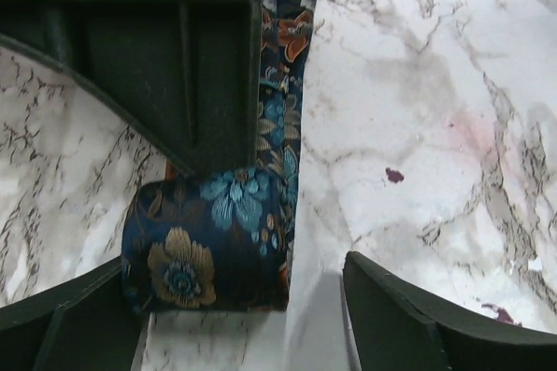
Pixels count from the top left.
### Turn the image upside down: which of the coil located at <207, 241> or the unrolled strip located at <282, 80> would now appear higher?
the coil

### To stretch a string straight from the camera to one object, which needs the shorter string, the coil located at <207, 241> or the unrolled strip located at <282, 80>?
the coil

